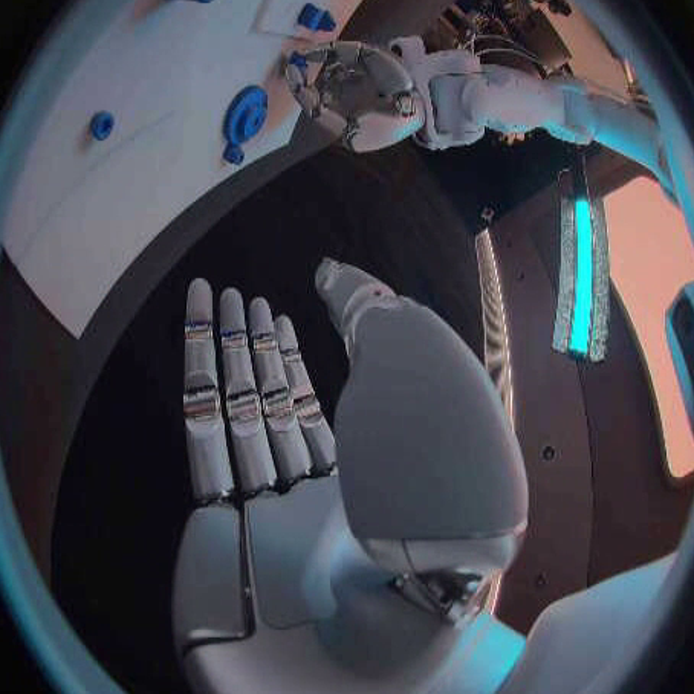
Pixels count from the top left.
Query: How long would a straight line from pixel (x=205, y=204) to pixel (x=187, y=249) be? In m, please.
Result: 0.061
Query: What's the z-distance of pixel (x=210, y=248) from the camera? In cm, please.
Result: 27.7
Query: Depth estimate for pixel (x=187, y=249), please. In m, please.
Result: 0.243
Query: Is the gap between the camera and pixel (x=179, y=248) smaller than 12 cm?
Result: No.
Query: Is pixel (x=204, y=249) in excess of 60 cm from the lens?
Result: No.
